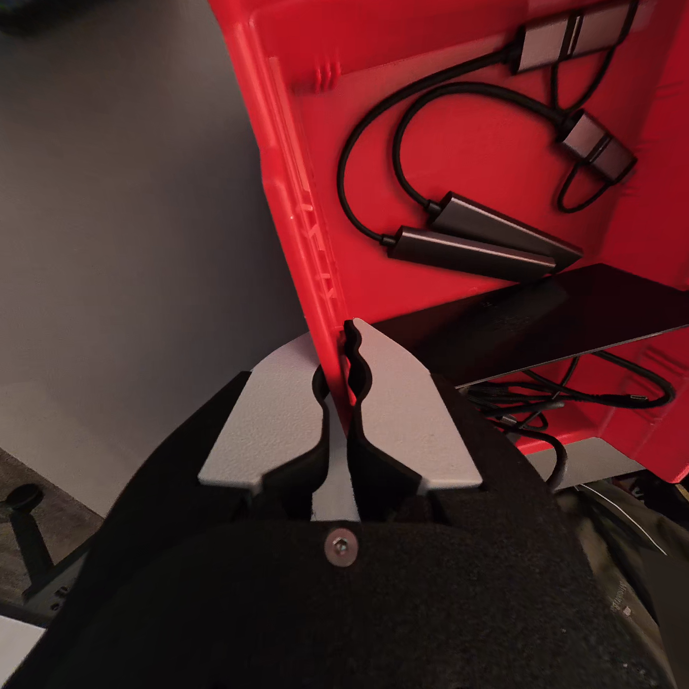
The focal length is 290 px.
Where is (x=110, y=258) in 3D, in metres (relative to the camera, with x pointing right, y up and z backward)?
(-0.128, 0.047, -0.159)

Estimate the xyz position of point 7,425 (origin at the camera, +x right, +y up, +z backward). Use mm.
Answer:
(-246, -59, -212)

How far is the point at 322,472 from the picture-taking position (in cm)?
7.6

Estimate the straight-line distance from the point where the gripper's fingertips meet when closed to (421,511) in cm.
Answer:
9.7

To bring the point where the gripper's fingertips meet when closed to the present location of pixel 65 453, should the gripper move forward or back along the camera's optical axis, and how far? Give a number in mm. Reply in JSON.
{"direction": "forward", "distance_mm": 92}

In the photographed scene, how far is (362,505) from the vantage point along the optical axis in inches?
11.12

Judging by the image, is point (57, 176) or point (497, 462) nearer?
point (497, 462)

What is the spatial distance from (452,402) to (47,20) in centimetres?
20.0

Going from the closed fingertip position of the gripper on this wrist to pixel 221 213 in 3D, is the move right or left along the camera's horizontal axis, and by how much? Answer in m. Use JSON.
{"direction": "left", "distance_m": 0.065}

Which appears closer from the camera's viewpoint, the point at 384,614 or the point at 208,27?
the point at 384,614

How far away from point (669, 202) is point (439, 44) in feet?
0.48

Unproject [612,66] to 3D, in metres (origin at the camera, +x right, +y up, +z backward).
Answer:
(0.128, 0.134, -0.139)

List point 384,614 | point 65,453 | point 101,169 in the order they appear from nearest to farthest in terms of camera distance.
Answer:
point 384,614 → point 101,169 → point 65,453

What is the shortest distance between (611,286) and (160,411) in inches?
12.67

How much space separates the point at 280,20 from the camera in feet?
0.26

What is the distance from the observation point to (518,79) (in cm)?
13.6

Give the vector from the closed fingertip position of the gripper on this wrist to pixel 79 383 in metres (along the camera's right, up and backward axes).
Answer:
(-0.183, -0.036, -0.057)

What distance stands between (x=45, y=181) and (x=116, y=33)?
0.236 feet

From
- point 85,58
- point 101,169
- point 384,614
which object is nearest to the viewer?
point 384,614

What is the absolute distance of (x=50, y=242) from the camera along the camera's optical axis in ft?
0.49

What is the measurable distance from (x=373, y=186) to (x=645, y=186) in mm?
154

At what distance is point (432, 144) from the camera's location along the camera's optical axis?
147 mm

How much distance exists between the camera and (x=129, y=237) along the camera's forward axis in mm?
154

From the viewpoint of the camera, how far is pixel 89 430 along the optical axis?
0.23m

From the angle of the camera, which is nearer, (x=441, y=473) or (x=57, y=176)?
(x=441, y=473)

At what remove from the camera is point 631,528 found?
0.47 meters
